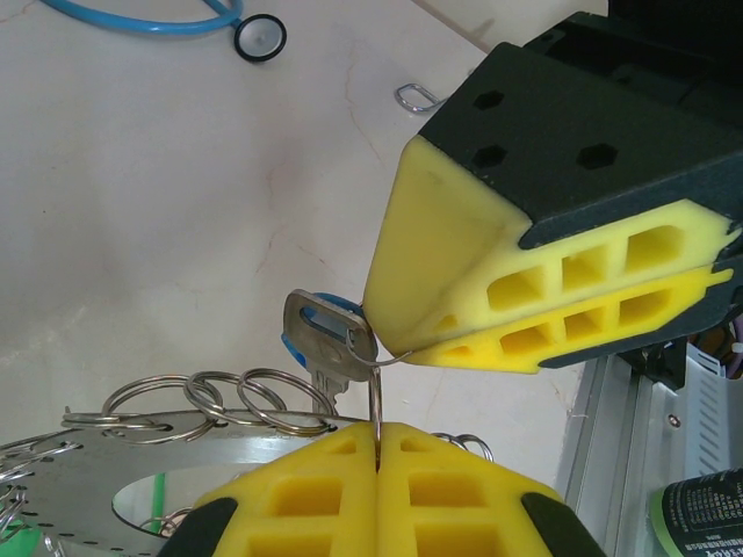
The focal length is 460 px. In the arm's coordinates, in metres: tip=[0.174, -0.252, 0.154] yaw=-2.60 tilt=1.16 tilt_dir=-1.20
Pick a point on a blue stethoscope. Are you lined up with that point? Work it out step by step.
Blue stethoscope: pixel (259, 34)
Where the gripper would land if lowered vertically: (260, 547)
Gap right in the picture ≈ -0.066 m
Gap up in the picture ≈ 0.381 m
Picture right, in the arm's axes = (cos(yaw), sin(yaw)) = (cos(-2.60), sin(-2.60)) = (-0.857, -0.516)
Picture up, in the arm's axes = (-sin(yaw), cos(yaw)) = (0.516, -0.857)
Move = gap right × picture right + gap up × picture up = -0.066 × (-0.857, -0.516) + 0.381 × (0.516, -0.857) = (0.253, -0.292) m
Target = tip + move = (0.174, -0.252) + (0.253, -0.292) = (0.427, -0.544) m
Distance to move = √(0.253² + (-0.292)²) = 0.386 m
Lined up (within 0.02 m)? 0.386 ≥ 0.02, so no
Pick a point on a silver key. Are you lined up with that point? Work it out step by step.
Silver key: pixel (318, 337)
Where the gripper would land if lowered vertically: (260, 547)
Gap right in the picture ≈ -0.015 m (as if seen from straight overhead; perspective puts the point's pixel right of the landing spot)
Gap up in the picture ≈ 0.023 m
Picture right, in the arm's axes = (cos(yaw), sin(yaw)) = (cos(-2.60), sin(-2.60)) = (-0.857, -0.516)
Picture up, in the arm's axes = (-sin(yaw), cos(yaw)) = (0.516, -0.857)
Move = gap right × picture right + gap up × picture up = -0.015 × (-0.857, -0.516) + 0.023 × (0.516, -0.857) = (0.025, -0.012) m
Target = tip + move = (0.174, -0.252) + (0.025, -0.012) = (0.199, -0.264) m
Distance to move = √(0.025² + (-0.012)²) = 0.028 m
Lined up (within 0.02 m)? 0.028 ≥ 0.02, so no
